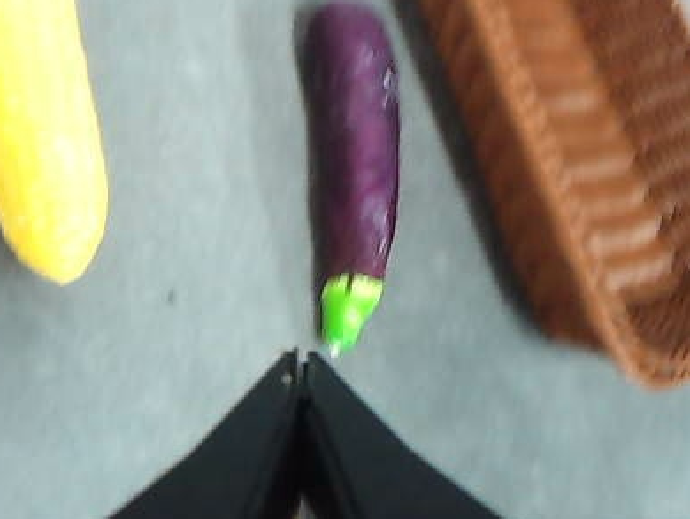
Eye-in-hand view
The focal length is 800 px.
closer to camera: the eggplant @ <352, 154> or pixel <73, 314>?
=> pixel <73, 314>
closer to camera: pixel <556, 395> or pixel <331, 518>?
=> pixel <331, 518>
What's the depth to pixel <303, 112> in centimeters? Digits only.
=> 37.4
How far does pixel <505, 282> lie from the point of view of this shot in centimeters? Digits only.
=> 42.2
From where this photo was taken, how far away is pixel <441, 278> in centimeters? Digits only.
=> 39.5
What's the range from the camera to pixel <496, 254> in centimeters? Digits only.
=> 42.5
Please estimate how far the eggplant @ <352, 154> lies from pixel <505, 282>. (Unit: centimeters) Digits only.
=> 12.3
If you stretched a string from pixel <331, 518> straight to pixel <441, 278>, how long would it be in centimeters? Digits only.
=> 30.3
